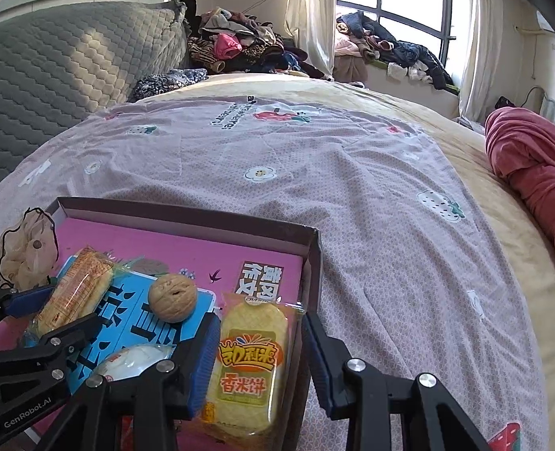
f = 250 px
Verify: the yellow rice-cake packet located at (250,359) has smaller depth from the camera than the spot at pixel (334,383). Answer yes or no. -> No.
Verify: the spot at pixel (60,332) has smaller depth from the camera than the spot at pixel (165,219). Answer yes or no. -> Yes.
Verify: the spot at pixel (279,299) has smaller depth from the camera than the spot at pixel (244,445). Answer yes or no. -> No.
